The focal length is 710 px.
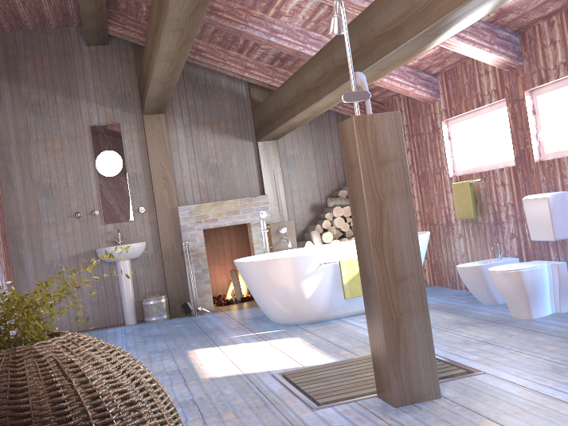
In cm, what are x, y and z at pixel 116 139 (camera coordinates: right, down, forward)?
(-203, -89, 857)

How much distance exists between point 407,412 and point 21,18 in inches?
259

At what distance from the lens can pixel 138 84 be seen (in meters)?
8.62

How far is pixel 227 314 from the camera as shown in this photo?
8035mm

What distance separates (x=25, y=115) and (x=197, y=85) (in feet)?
6.77

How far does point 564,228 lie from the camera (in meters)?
5.30

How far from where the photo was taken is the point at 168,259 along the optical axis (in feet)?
28.2

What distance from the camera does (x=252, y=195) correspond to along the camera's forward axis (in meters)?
8.97

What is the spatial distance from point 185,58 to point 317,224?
338cm

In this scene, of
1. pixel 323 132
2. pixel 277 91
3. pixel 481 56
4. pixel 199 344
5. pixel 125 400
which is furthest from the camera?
pixel 323 132

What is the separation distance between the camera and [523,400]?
3353 millimetres

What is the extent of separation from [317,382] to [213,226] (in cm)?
459

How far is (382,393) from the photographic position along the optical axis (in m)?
3.69

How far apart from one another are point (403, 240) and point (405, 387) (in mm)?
734

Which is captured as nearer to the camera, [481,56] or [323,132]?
[481,56]

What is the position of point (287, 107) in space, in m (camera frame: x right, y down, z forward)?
(0.04, -1.09, 7.25)

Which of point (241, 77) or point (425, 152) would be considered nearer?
point (425, 152)

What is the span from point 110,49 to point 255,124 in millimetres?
1983

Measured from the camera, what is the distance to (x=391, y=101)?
8.39 meters

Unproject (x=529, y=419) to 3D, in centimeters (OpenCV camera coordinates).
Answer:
(107, 90, 309)

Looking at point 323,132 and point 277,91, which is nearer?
point 277,91

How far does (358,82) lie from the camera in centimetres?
390

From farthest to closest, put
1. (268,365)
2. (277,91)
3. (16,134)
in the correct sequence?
(16,134) > (277,91) > (268,365)
